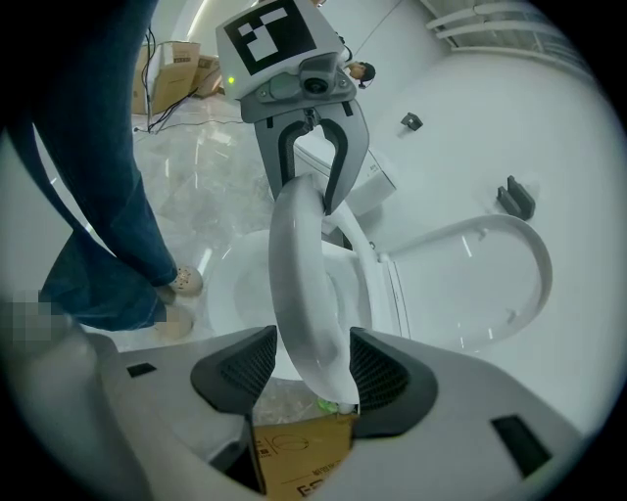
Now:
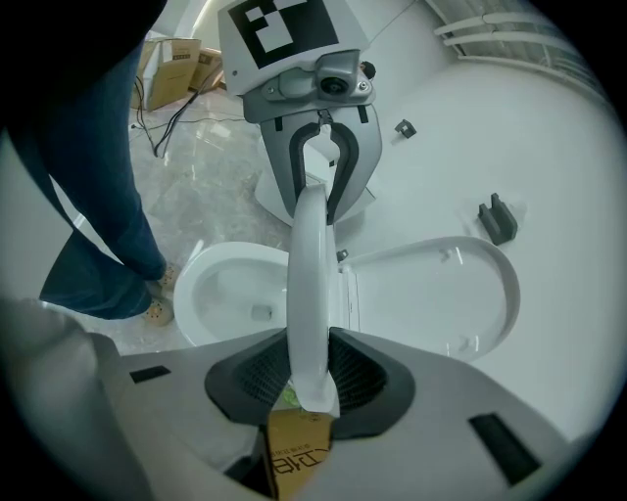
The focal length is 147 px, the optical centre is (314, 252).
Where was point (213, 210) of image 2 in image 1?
[228, 209]
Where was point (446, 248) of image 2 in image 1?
[480, 227]
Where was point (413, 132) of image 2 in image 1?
[420, 124]
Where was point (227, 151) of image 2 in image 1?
[236, 151]
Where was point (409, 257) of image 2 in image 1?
[448, 239]
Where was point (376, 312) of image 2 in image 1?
[422, 298]
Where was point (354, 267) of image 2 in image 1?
[391, 256]
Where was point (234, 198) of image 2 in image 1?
[249, 196]
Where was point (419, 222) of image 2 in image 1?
[441, 209]
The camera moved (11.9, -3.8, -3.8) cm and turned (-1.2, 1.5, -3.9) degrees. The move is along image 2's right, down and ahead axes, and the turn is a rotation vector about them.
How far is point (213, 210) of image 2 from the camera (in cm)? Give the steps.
Same point in image 1: (228, 209)
Lens distortion: too large to triangulate
Estimated depth ≈ 75.0 cm
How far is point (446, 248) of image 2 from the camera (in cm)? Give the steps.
Same point in image 1: (480, 227)
Lens distortion: too large to triangulate
Estimated depth ≈ 35.8 cm
